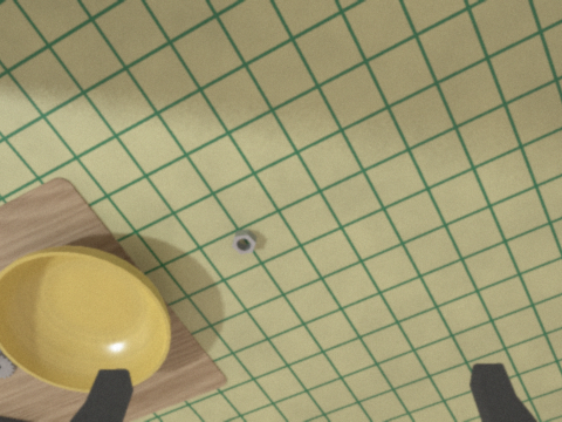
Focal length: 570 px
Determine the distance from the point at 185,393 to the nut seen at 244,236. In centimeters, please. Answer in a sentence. As the crow flies, the point at 185,393 to the nut seen at 244,236 is 18.3 centimeters.
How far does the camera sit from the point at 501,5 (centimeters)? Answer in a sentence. The estimated depth of the point at 501,5 from the camera is 34.5 centimeters.
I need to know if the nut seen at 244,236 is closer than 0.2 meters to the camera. Nope.
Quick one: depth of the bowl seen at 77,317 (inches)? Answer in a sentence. Seen from the camera, the bowl seen at 77,317 lies at a depth of 18.7 inches.
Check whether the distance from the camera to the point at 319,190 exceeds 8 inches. Yep.
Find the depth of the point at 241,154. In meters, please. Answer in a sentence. The point at 241,154 appears at a camera distance of 0.402 meters.
